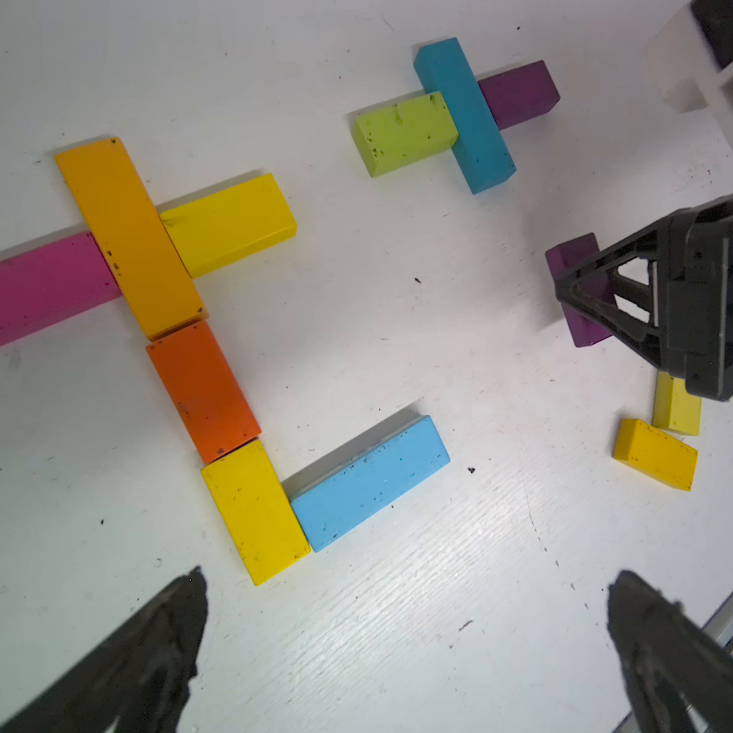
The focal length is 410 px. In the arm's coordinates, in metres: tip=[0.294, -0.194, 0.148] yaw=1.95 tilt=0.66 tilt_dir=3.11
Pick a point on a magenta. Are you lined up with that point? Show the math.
Magenta: pixel (30, 289)
Going straight down, the gripper lands at: (335, 497)
Gap right in the picture ≈ -0.138 m
Gap up in the picture ≈ 0.092 m
Picture right, in the arm's axes = (cos(yaw), sin(yaw)) = (cos(1.95), sin(1.95)) = (-0.370, 0.929)
Picture up, in the arm's axes = (-sin(yaw), cos(yaw)) = (-0.929, -0.370)
Move = gap right × picture right + gap up × picture up = -0.138 × (-0.370, 0.929) + 0.092 × (-0.929, -0.370) = (-0.034, -0.162) m
Goal = tip + move = (0.294, -0.194) + (-0.034, -0.162) = (0.260, -0.356) m
Length of the move = √((-0.034)² + (-0.162)²) = 0.166 m
Lined up (within 0.02 m)? 0.166 ≥ 0.02, so no
